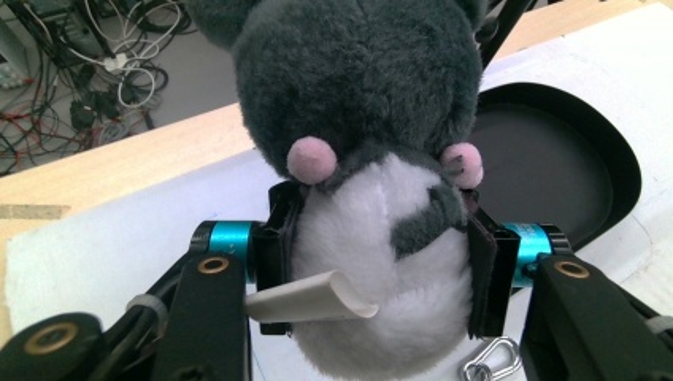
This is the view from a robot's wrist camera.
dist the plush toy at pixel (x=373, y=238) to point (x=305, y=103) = 3.7 cm.
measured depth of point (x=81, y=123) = 103.5 cm.
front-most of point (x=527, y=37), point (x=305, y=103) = Point (x=305, y=103).
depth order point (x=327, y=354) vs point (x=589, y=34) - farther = Point (x=589, y=34).
